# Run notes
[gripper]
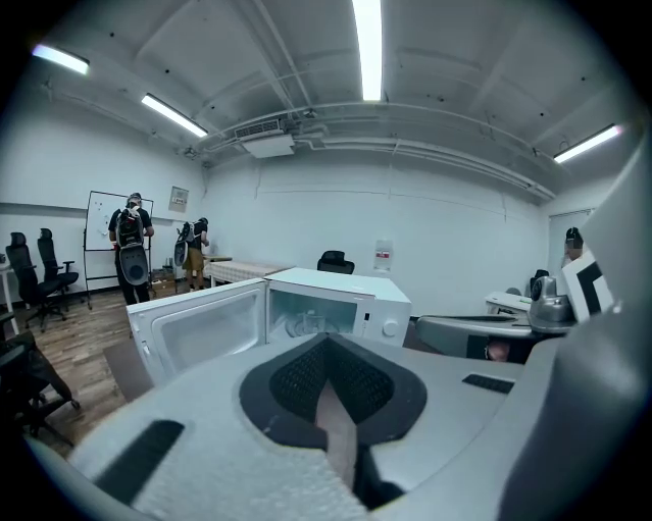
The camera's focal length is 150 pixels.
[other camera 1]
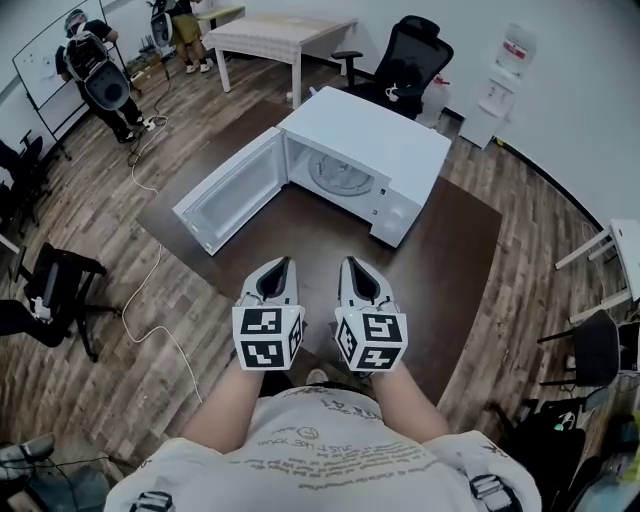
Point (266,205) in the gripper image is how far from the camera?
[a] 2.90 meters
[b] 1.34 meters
[a] 2.90 meters
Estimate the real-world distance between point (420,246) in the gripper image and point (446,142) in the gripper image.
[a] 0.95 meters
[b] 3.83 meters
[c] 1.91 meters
[c] 1.91 meters
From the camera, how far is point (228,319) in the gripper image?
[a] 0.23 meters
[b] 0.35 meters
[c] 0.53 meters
[b] 0.35 meters
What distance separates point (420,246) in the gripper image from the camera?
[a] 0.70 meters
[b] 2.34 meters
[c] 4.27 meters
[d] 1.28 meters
[b] 2.34 meters
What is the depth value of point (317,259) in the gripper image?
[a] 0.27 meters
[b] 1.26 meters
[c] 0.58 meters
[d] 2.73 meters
[d] 2.73 meters
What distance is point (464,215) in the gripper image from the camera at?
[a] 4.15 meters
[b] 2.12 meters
[b] 2.12 meters
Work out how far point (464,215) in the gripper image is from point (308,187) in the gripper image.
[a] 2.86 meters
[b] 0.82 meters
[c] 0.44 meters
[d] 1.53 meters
[a] 2.86 meters
